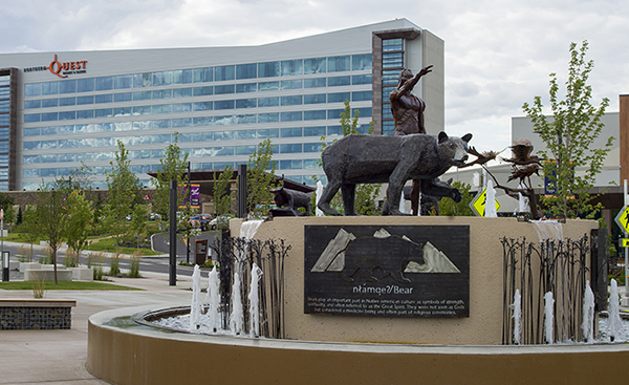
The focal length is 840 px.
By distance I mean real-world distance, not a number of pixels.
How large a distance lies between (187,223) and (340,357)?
178 ft

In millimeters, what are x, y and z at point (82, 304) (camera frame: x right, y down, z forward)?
(-6463, 3132, 22821)

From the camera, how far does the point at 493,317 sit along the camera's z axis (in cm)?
963

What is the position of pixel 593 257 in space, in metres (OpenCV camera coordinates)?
(3.48, 0.82, 10.89)

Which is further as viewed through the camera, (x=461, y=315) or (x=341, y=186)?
(x=341, y=186)

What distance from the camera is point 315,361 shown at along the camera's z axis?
26.3 feet

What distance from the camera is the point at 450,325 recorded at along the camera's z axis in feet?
31.6

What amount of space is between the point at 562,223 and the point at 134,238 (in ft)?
179

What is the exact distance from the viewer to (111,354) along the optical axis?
31.7ft

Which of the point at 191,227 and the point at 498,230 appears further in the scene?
the point at 191,227

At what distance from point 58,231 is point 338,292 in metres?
30.6

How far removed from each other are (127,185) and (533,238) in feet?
191

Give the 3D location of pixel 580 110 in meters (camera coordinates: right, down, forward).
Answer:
(7.80, -2.41, 25.66)

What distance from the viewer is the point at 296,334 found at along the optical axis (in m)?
9.93

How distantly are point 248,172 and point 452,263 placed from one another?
159 feet

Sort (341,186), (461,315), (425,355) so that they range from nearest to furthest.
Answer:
1. (425,355)
2. (461,315)
3. (341,186)

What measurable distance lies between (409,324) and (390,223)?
1.16 m

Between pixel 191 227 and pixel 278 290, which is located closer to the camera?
pixel 278 290

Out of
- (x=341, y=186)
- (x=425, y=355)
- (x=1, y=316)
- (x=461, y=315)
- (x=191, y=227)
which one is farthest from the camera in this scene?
(x=191, y=227)

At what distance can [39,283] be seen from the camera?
20.2 meters

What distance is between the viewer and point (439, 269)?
9.60 m

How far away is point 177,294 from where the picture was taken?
95.1ft

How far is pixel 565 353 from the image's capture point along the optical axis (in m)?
8.07
